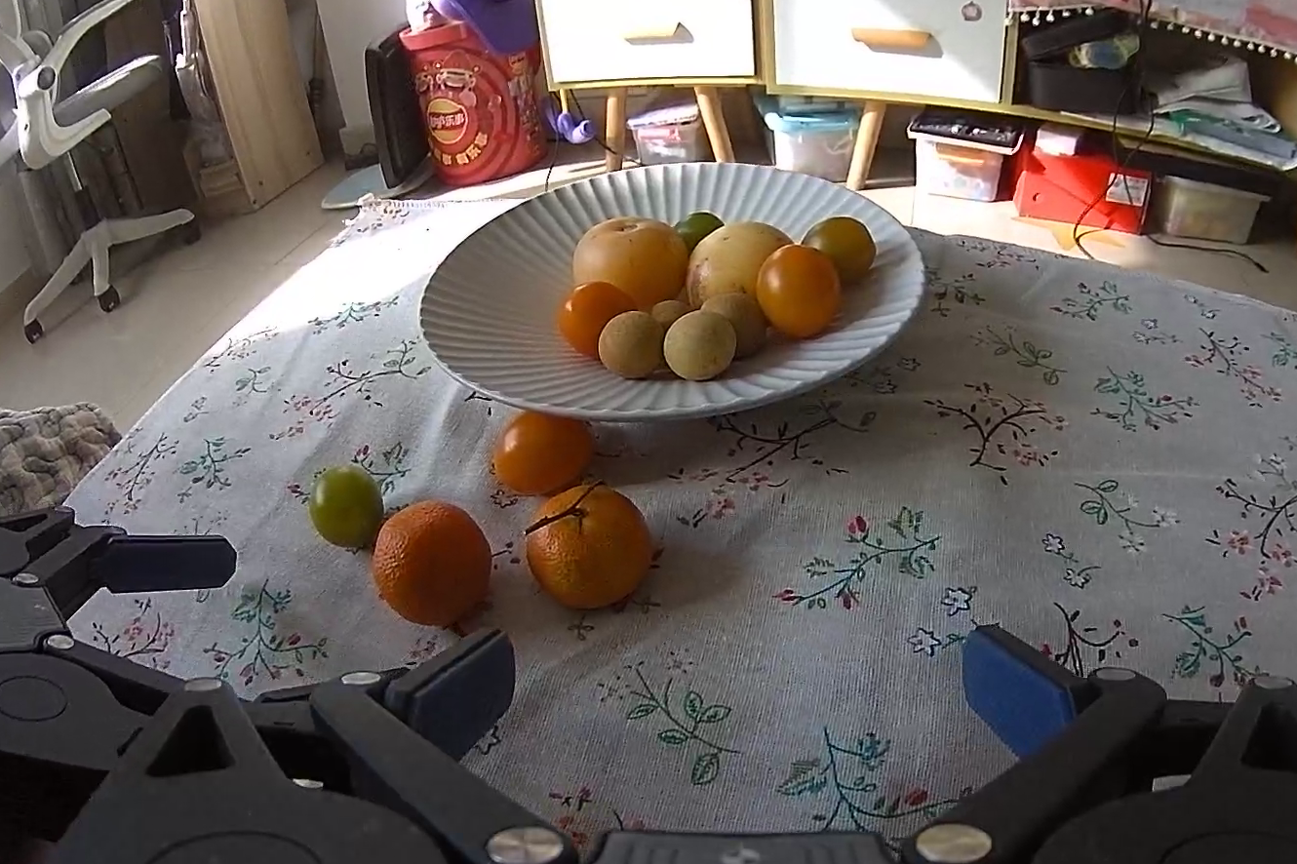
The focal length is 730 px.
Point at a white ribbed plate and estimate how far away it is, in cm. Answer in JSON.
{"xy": [487, 311], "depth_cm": 29.1}
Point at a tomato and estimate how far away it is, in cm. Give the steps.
Pixel: (795, 285)
Edges: (798, 245), (798, 337)
Size in the image = 337 - 245 = 92 px
Real size ~ 3.6 cm
Depth = focal length * real size / size in the image = 730 * 3.6 / 92 = 28.6 cm
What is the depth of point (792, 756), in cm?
17.5
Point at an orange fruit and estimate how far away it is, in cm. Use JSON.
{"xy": [432, 562], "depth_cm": 19.6}
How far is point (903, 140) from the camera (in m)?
1.138
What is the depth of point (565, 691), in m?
0.192
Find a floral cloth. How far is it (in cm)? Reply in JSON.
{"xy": [1191, 487], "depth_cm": 23.5}
